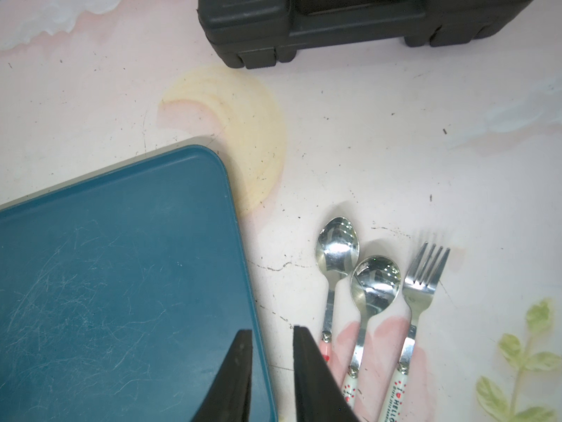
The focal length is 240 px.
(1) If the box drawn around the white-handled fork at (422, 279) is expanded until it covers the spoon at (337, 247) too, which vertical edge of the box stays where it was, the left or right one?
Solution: right
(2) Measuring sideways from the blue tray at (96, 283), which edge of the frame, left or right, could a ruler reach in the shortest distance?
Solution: left
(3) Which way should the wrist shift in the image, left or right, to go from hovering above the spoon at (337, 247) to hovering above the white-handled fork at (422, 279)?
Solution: right
